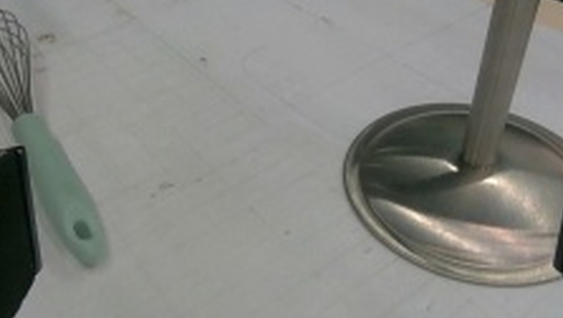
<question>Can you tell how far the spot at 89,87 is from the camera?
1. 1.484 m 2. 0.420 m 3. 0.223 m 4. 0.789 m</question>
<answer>2.</answer>
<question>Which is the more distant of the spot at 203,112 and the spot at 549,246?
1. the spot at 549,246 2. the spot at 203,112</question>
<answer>2.</answer>
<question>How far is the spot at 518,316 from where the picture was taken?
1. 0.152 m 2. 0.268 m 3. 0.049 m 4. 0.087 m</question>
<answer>2.</answer>
